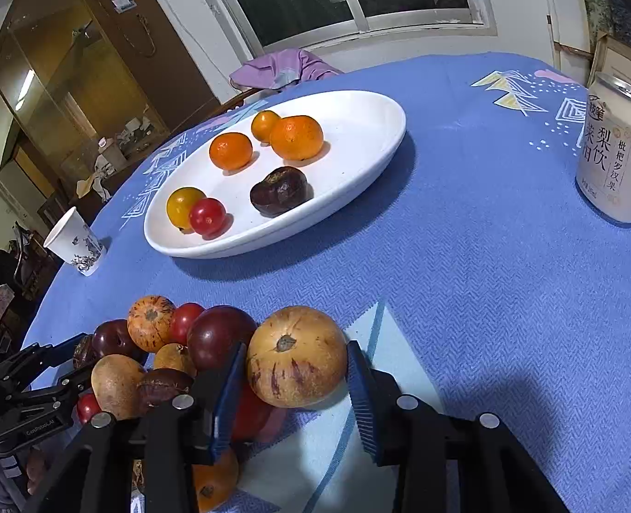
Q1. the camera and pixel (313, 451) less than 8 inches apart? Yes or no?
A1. yes

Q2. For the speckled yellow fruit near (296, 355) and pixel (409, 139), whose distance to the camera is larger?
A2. pixel (409, 139)

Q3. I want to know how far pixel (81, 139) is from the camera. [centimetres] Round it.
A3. around 129 centimetres

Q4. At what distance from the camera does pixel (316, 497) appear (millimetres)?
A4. around 89 millimetres

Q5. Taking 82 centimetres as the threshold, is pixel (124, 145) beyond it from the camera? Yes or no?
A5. yes

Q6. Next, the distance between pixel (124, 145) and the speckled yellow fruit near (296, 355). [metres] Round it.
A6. around 1.79 metres

